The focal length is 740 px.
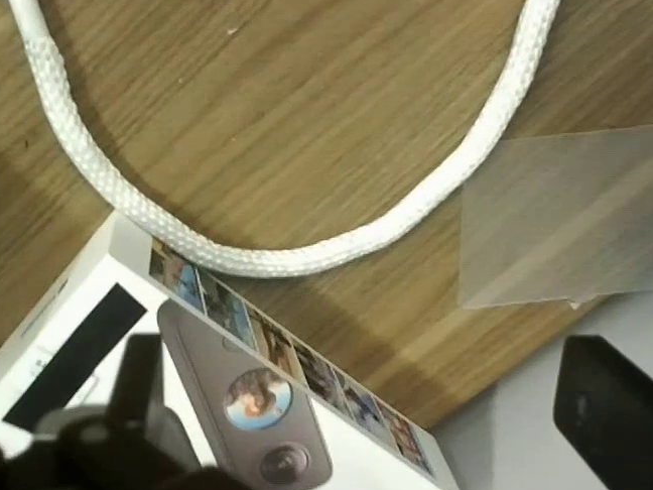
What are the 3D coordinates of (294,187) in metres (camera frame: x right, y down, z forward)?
(-0.016, -0.029, 0.366)

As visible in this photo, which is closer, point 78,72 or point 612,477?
point 612,477

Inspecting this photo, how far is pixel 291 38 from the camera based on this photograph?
0.337 meters

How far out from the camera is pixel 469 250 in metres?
0.397

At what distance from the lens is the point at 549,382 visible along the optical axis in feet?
1.428

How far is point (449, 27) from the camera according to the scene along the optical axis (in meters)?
0.348

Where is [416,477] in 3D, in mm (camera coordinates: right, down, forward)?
(44, 116, 375)

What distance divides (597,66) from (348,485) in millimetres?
233

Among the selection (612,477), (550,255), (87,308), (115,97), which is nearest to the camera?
(612,477)

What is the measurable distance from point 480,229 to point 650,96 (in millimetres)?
99

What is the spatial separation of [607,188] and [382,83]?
0.130 meters

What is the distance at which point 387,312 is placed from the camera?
1.327ft

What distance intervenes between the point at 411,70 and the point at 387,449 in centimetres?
18.3

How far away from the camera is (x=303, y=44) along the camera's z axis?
33.9 cm

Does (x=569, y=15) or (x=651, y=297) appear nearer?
(x=569, y=15)

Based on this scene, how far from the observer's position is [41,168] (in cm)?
34.1

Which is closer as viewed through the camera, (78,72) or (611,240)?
(78,72)

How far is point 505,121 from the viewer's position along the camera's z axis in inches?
14.14

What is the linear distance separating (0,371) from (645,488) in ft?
0.962

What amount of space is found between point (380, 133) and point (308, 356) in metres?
0.120

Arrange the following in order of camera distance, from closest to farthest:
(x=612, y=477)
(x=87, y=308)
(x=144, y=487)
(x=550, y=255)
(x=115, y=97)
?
(x=144, y=487) → (x=612, y=477) → (x=87, y=308) → (x=115, y=97) → (x=550, y=255)

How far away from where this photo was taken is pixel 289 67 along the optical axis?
0.342m

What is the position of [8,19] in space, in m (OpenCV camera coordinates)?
(-0.140, -0.100, 0.313)
